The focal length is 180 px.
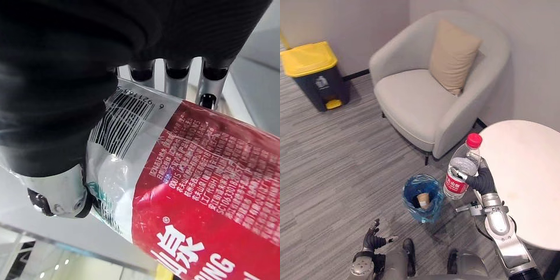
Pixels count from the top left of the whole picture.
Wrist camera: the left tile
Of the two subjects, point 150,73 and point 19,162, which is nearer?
point 19,162

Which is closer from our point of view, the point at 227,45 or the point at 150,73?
the point at 227,45

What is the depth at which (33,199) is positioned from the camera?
0.274 feet

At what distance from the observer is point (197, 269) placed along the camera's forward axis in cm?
7.0

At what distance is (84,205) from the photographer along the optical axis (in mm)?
91

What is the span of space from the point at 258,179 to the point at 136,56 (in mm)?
72

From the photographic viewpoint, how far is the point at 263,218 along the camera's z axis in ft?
0.20

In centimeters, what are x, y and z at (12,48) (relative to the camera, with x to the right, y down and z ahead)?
(-3.0, -2.1, 4.4)

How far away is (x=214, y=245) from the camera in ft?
0.21

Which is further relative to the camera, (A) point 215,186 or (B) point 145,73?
(B) point 145,73

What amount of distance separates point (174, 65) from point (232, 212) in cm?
9.6

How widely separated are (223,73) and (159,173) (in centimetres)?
8.8

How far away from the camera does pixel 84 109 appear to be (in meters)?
0.06

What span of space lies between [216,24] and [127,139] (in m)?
0.06

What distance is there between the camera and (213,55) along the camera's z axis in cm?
8.3

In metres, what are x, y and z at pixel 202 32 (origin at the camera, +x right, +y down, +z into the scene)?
(0.025, -0.042, 0.069)

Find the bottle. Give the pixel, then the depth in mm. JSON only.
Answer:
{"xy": [216, 186], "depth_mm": 67}

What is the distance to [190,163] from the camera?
72mm
